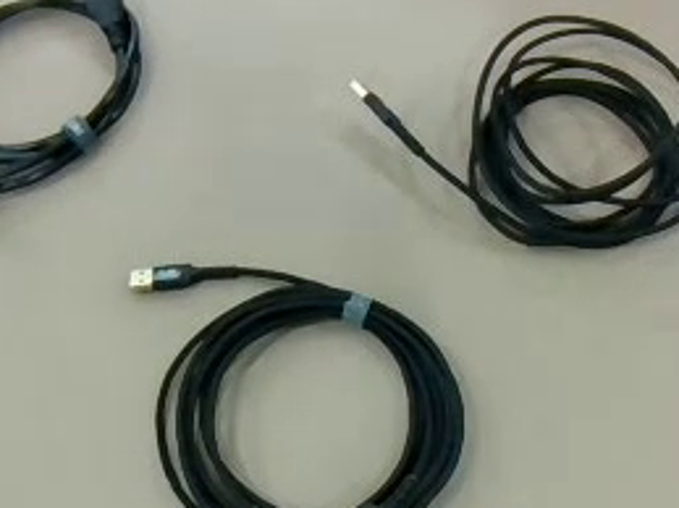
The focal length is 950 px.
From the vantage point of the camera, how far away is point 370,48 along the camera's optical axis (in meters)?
0.580

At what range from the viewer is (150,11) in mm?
607

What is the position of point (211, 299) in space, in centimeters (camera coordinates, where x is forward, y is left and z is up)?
(50.3, 6.8, -2.4)

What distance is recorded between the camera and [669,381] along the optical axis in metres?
0.469

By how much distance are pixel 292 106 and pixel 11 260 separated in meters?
0.186

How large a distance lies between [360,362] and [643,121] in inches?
8.81

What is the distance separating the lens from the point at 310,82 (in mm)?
569

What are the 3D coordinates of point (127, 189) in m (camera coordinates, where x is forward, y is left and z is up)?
(0.540, 0.122, 0.039)

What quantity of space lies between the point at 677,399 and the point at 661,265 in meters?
0.077

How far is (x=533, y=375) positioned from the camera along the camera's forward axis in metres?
0.474

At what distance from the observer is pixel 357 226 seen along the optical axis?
20.45 inches

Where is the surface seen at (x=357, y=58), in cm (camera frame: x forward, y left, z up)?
(57.6, -1.1, 12.1)

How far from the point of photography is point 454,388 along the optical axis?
1.503 feet

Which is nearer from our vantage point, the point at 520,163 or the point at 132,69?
the point at 520,163

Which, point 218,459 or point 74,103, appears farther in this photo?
point 74,103

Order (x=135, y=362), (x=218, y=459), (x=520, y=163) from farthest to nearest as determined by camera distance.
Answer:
(x=520, y=163) > (x=135, y=362) > (x=218, y=459)

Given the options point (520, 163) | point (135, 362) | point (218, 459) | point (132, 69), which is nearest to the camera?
point (218, 459)

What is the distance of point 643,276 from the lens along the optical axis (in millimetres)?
498

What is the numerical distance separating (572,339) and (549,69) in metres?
0.170

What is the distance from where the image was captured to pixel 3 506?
0.455m

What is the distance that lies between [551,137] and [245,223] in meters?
0.183

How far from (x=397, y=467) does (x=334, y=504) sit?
0.036 meters

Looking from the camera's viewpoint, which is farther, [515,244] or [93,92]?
[93,92]
